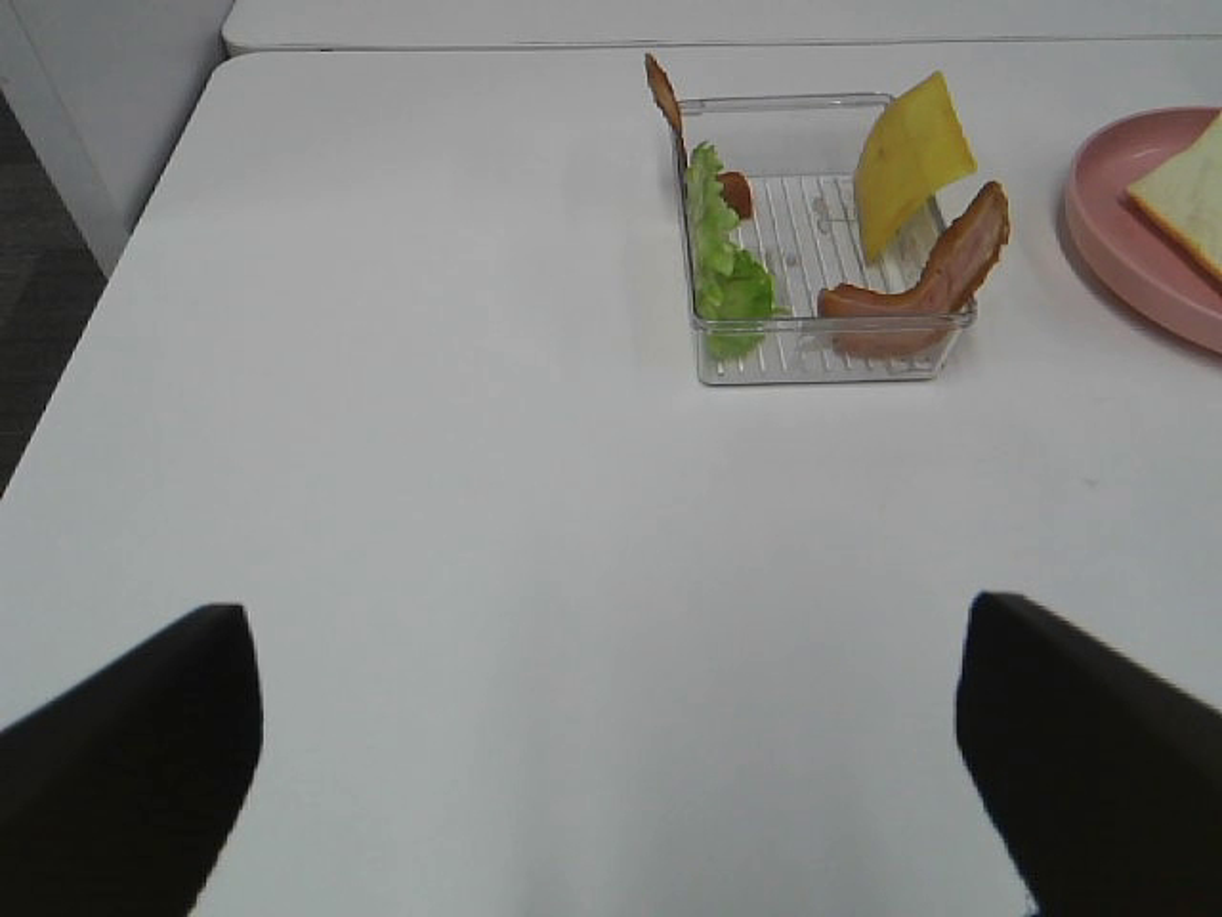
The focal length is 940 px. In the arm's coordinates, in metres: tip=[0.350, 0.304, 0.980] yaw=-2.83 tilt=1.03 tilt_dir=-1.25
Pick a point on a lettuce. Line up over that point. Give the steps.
Lettuce: at (732, 281)
Where the gripper would land: below the picture
Gap right in the picture: about 0.066 m
Gap up in the picture: about 0.300 m
Picture right, in the arm's axes = (cos(yaw), sin(yaw)) = (cos(-2.83), sin(-2.83)) = (-0.952, -0.307)
Picture up, in the arm's axes = (-sin(yaw), cos(yaw)) = (0.307, -0.952)
Move = gap right * picture right + gap up * picture up = 0.066 * (-0.952, -0.307) + 0.300 * (0.307, -0.952) = (0.029, -0.306) m
New position = tip + move = (0.350, 0.304) + (0.029, -0.306) = (0.379, -0.002) m
Length of the move = sqrt(0.029^2 + (-0.306)^2) = 0.307 m
Lined up before the move (within 0.02 m)? 0.307 >= 0.02, so no
